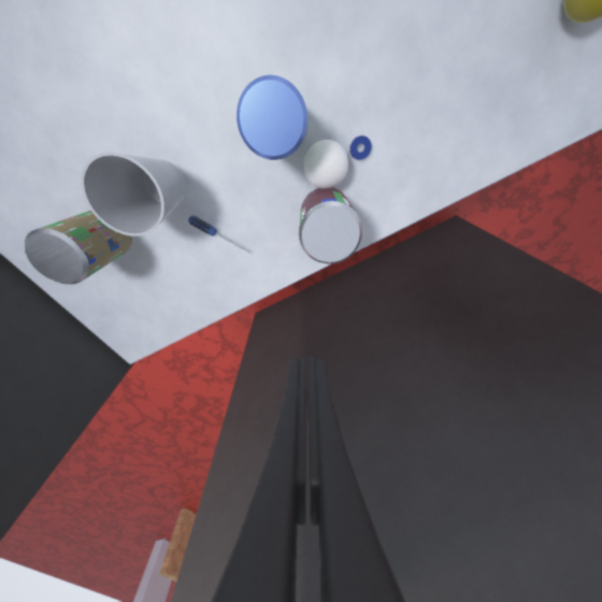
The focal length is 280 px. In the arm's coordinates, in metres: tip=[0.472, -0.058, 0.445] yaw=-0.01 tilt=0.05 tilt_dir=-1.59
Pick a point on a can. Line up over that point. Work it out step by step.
Can: at (329, 226)
Going straight down, the gripper lands at: (307, 188)
Error right in the image ≈ 0.024 m
Error up in the image ≈ -0.024 m
Image right, in the arm's axes = (cos(yaw), sin(yaw)) = (cos(-0.01), sin(-0.01)) = (1.000, -0.010)
Image up, in the arm's axes = (-sin(yaw), cos(yaw)) = (0.010, 1.000)
Move = error right × image right + error up × image up = 0.024 × (1.000, -0.010) + (-0.024) × (0.010, 1.000) = (0.024, -0.024) m
Goal = tip + move = (0.472, -0.058) + (0.024, -0.024) = (0.496, -0.082) m
Length of the move = √(0.024² + (-0.024)²) = 0.034 m
Already lined up (within 0.02 m)? 0.034 ≥ 0.02, so no
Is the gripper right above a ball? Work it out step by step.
Ball: at (326, 163)
Going straight down, the gripper lands at: (307, 188)
Error right in the image ≈ 0.023 m
Error up in the image ≈ 0.035 m
Image right, in the arm's axes = (cos(yaw), sin(yaw)) = (cos(-0.01), sin(-0.01)) = (1.000, -0.010)
Image up, in the arm's axes = (-sin(yaw), cos(yaw)) = (0.010, 1.000)
Move = error right × image right + error up × image up = 0.023 × (1.000, -0.010) + 0.035 × (0.010, 1.000) = (0.023, 0.035) m
Goal = tip + move = (0.472, -0.058) + (0.023, 0.035) = (0.495, -0.023) m
Length of the move = √(0.023² + 0.035²) = 0.042 m
Lined up (within 0.02 m)? 0.042 ≥ 0.02, so no
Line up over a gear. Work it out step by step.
Gear: at (366, 149)
Going straight down, the gripper lands at: (307, 188)
Error right in the image ≈ 0.077 m
Error up in the image ≈ 0.048 m
Image right, in the arm's axes = (cos(yaw), sin(yaw)) = (cos(-0.01), sin(-0.01)) = (1.000, -0.010)
Image up, in the arm's axes = (-sin(yaw), cos(yaw)) = (0.010, 1.000)
Move = error right × image right + error up × image up = 0.077 × (1.000, -0.010) + 0.048 × (0.010, 1.000) = (0.077, 0.047) m
Goal = tip + move = (0.472, -0.058) + (0.077, 0.047) = (0.549, -0.011) m
Length of the move = √(0.077² + 0.047²) = 0.090 m
Already lined up (within 0.02 m)? 0.090 ≥ 0.02, so no
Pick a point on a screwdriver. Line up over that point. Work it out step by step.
Screwdriver: at (209, 229)
Going straight down, the gripper lands at: (307, 188)
Error right in the image ≈ -0.147 m
Error up in the image ≈ -0.054 m
Image right, in the arm's axes = (cos(yaw), sin(yaw)) = (cos(-0.01), sin(-0.01)) = (1.000, -0.010)
Image up, in the arm's axes = (-sin(yaw), cos(yaw)) = (0.010, 1.000)
Move = error right × image right + error up × image up = -0.147 × (1.000, -0.010) + (-0.054) × (0.010, 1.000) = (-0.148, -0.053) m
Goal = tip + move = (0.472, -0.058) + (-0.148, -0.053) = (0.324, -0.111) m
Length of the move = √((-0.148)² + (-0.053)²) = 0.157 m
Already lined up (within 0.02 m)? 0.157 ≥ 0.02, so no
